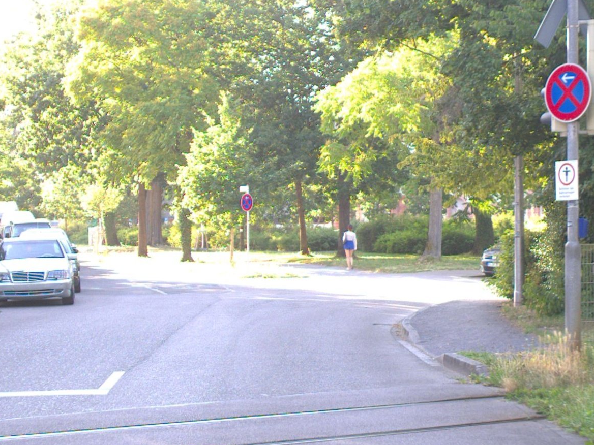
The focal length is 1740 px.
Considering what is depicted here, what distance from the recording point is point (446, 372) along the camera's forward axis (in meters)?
18.1

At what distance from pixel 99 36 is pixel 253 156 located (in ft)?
46.9

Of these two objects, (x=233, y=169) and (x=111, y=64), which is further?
(x=111, y=64)

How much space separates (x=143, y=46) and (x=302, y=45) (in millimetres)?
6962

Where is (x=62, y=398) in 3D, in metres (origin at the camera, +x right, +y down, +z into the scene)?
(-2.01, 1.51, 14.99)

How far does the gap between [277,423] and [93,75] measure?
6733cm

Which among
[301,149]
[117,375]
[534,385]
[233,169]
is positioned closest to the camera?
[534,385]

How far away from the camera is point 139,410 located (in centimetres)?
1406

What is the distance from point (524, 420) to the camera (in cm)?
1337

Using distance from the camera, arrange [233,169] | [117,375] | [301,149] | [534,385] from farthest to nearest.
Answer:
[301,149], [233,169], [117,375], [534,385]

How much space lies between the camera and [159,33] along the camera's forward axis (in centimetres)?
7561

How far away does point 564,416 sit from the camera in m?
13.2

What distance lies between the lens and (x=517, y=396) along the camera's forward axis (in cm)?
1518

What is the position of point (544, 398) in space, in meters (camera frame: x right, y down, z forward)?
(2.07, 1.46, 14.56)

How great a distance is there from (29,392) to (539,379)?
4.71 m

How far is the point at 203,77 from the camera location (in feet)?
250

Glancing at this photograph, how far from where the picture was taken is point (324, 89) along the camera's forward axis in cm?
7599

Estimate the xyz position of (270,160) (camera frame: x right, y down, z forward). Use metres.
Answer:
(-1.16, -2.70, 75.85)

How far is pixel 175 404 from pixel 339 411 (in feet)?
4.58

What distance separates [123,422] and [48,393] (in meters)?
2.52

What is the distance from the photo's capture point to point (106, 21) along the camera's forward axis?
252ft

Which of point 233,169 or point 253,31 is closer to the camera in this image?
point 233,169
